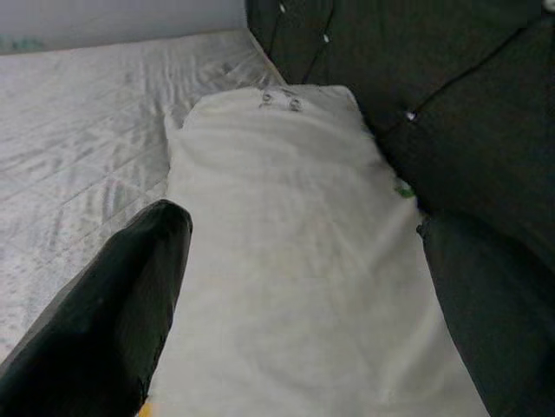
Query: How far does the camera sit from the spot at (427, 47) in cm? Answer in JSON.
Result: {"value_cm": 42.0}
Query: does the spot at (75, 138) exceed 140cm in distance from the camera
Answer in JSON.
Result: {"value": false}
Query: How far back from the lens is the spot at (39, 193) in cm? Answer in JSON.
Result: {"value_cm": 66.4}
Query: What's the range from the camera to the spot at (427, 46) in cm? Answer in JSON.
Result: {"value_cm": 41.9}
Query: How far does the camera sit from the spot at (400, 182) in cm? Answer in JSON.
Result: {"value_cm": 43.5}
Query: How far from the camera would you say the spot at (272, 162) is in cm? Answer in JSON.
Result: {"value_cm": 42.8}
